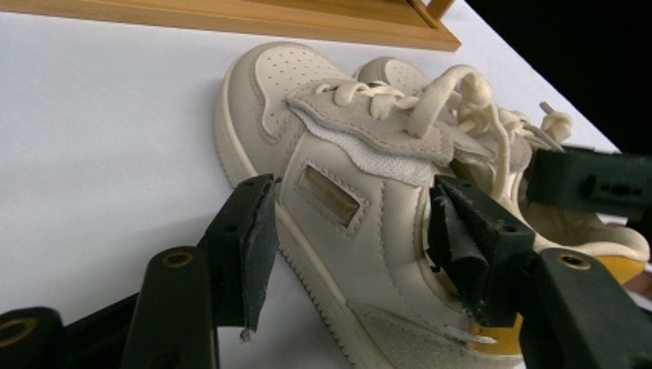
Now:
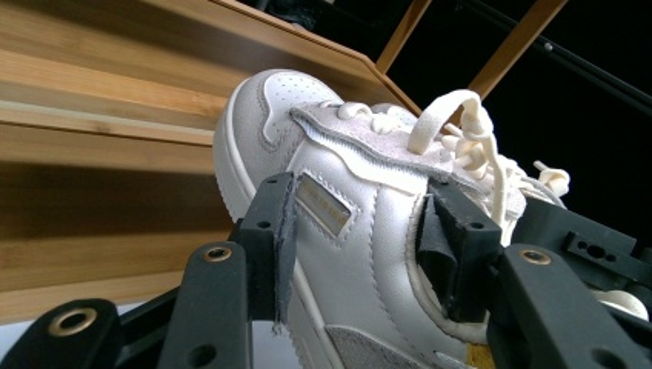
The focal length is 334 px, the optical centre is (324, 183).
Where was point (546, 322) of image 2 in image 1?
on the gripper
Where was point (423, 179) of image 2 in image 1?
moved
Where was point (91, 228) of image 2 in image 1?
out of view
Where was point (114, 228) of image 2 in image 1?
out of view
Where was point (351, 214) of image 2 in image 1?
moved
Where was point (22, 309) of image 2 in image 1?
out of view
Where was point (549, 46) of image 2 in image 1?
out of view
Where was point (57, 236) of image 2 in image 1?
out of view
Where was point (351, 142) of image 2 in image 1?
moved
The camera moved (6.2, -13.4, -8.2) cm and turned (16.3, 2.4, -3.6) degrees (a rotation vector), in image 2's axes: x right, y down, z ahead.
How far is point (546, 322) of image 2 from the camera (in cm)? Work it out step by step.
Match in image 1: it moves with the camera, so can't triangulate
Depth by eye ~ 5.1 cm
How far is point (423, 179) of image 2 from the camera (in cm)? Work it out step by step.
Match in image 1: it moved, so can't triangulate
Depth by eye ~ 9.6 cm
